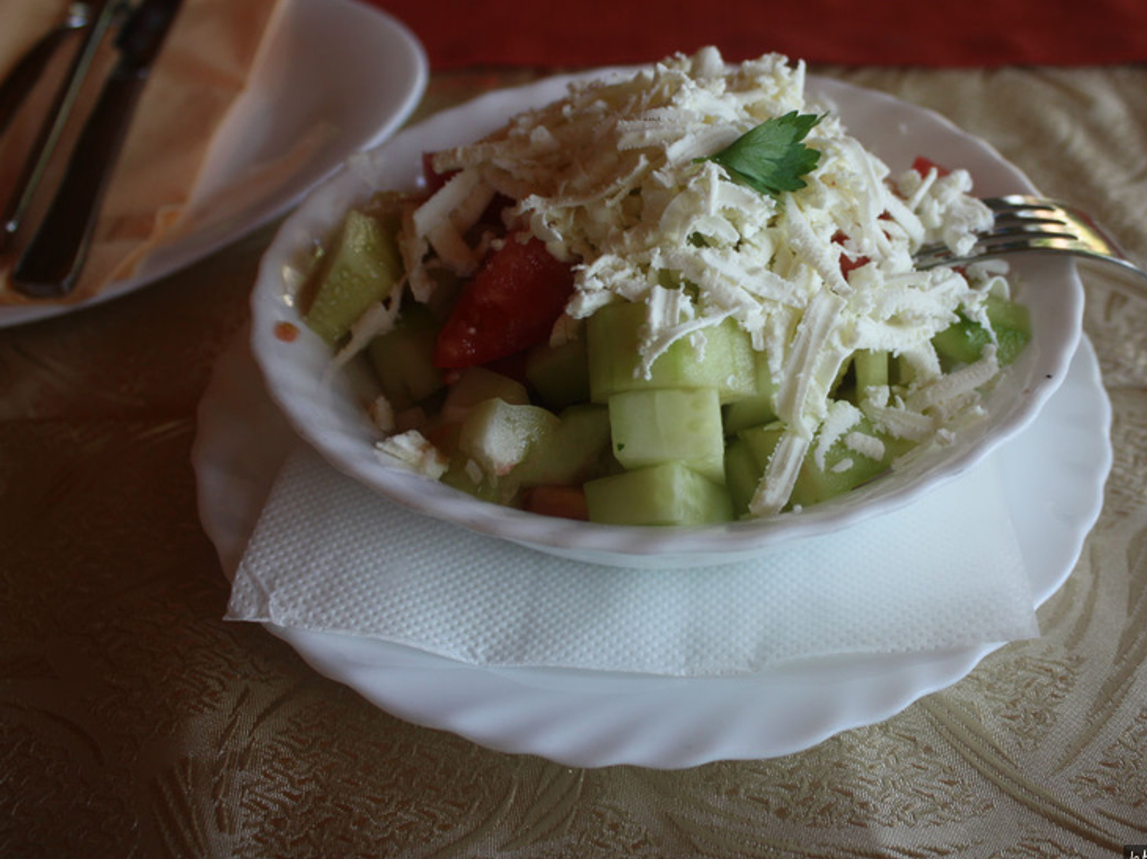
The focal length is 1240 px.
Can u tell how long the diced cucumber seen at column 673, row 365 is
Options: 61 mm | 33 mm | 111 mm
33 mm

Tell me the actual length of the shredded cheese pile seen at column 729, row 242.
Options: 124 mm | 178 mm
124 mm

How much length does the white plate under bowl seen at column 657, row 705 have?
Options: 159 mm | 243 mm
159 mm

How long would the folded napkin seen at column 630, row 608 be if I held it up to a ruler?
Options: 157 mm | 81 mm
157 mm

